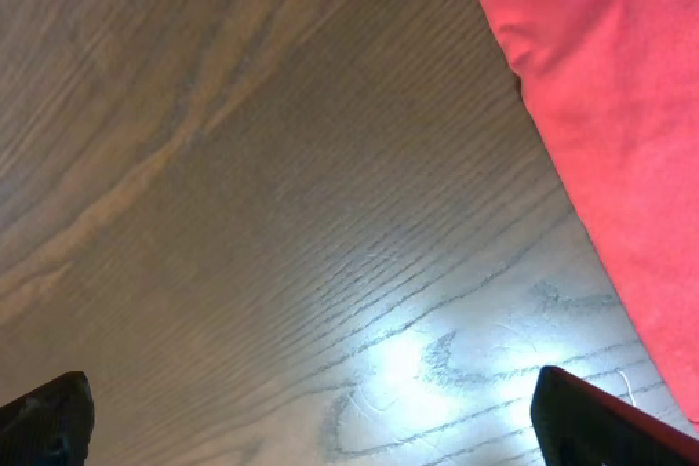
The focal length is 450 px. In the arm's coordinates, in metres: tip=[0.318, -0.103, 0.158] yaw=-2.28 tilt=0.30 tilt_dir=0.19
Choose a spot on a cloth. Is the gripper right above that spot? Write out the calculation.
Cloth: at (633, 64)
Spot straight below the gripper: (379, 233)
Offset right in the picture ≈ 0.111 m
Offset up in the picture ≈ 0.089 m
Picture right, in the arm's axes = (cos(yaw), sin(yaw)) = (cos(-2.28), sin(-2.28)) = (-0.651, -0.759)
Picture up, in the arm's axes = (-sin(yaw), cos(yaw)) = (0.759, -0.651)
Move = offset right × picture right + offset up × picture up = 0.111 × (-0.651, -0.759) + 0.089 × (0.759, -0.651) = (-0.005, -0.142) m
Target = tip + move = (0.318, -0.103) + (-0.005, -0.142) = (0.313, -0.245) m
Length of the move = √((-0.005)² + (-0.142)²) = 0.142 m
Lined up (within 0.02 m)? 0.142 ≥ 0.02, so no
